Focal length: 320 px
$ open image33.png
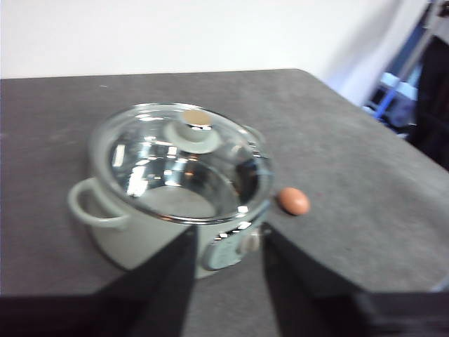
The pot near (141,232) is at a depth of 13.6 inches.
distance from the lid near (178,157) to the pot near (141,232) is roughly 7.2 inches
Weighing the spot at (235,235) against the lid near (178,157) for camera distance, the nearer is the spot at (235,235).
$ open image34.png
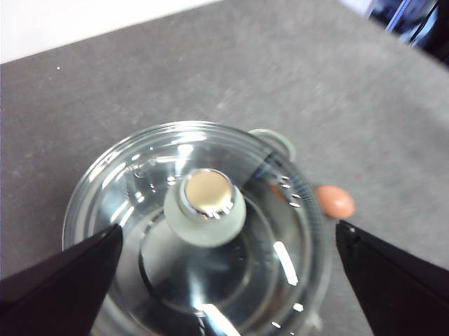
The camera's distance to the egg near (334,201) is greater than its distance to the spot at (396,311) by 14.9 inches.
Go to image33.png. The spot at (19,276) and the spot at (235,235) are 10.3 inches apart.
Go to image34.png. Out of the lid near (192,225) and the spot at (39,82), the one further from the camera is the spot at (39,82).
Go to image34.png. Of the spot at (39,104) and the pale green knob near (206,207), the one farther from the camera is the spot at (39,104).
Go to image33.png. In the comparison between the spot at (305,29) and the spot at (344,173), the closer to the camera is the spot at (344,173).
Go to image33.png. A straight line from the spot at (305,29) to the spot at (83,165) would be 32.9 inches long.
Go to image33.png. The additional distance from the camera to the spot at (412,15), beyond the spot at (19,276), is 36.7 inches.
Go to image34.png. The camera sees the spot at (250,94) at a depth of 23.8 inches.
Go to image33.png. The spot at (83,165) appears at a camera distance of 21.1 inches.
